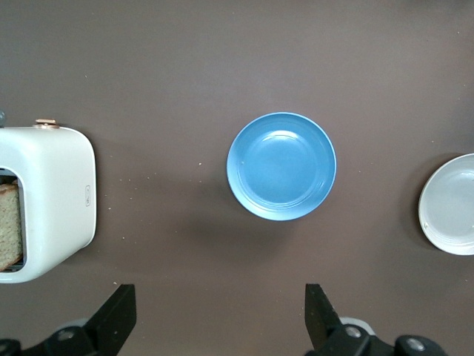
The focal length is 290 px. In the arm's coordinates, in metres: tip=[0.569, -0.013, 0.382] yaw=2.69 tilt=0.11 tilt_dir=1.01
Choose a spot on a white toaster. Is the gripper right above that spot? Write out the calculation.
White toaster: pixel (49, 159)
Where the gripper would land: (236, 174)
Offset right in the image ~ -0.264 m
Offset up in the image ~ 0.050 m
Image right, in the arm's axes = (cos(yaw), sin(yaw)) = (cos(2.69), sin(2.69)) = (-0.900, 0.436)
Image up, in the arm's axes = (-sin(yaw), cos(yaw)) = (-0.436, -0.900)
Move = offset right * image right + offset up * image up = -0.264 * (-0.900, 0.436) + 0.050 * (-0.436, -0.900) = (0.216, -0.160) m
Target = tip + move = (0.569, -0.013) + (0.216, -0.160) = (0.785, -0.173) m
Distance to move = sqrt(0.216**2 + (-0.160)**2) = 0.269 m
Lined up (within 0.02 m)? 0.269 >= 0.02, so no
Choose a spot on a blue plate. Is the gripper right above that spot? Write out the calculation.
Blue plate: pixel (282, 156)
Where the gripper would land: (236, 174)
Offset right in the image ~ 0.087 m
Offset up in the image ~ 0.030 m
Image right, in the arm's axes = (cos(yaw), sin(yaw)) = (cos(2.69), sin(2.69)) = (-0.900, 0.436)
Image up, in the arm's axes = (-sin(yaw), cos(yaw)) = (-0.436, -0.900)
Move = offset right * image right + offset up * image up = 0.087 * (-0.900, 0.436) + 0.030 * (-0.436, -0.900) = (-0.091, 0.011) m
Target = tip + move = (0.569, -0.013) + (-0.091, 0.011) = (0.478, -0.002) m
Distance to move = sqrt((-0.091)**2 + 0.011**2) = 0.092 m
Lined up (within 0.02 m)? 0.092 >= 0.02, so no
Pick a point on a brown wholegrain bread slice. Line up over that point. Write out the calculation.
Brown wholegrain bread slice: pixel (10, 220)
Where the gripper would land: (236, 174)
Offset right in the image ~ -0.305 m
Offset up in the image ~ -0.029 m
Image right, in the arm's axes = (cos(yaw), sin(yaw)) = (cos(2.69), sin(2.69)) = (-0.900, 0.436)
Image up, in the arm's axes = (-sin(yaw), cos(yaw)) = (-0.436, -0.900)
Move = offset right * image right + offset up * image up = -0.305 * (-0.900, 0.436) + (-0.029) * (-0.436, -0.900) = (0.287, -0.107) m
Target = tip + move = (0.569, -0.013) + (0.287, -0.107) = (0.856, -0.120) m
Distance to move = sqrt(0.287**2 + (-0.107)**2) = 0.306 m
Already lined up (within 0.02 m)? 0.306 >= 0.02, so no
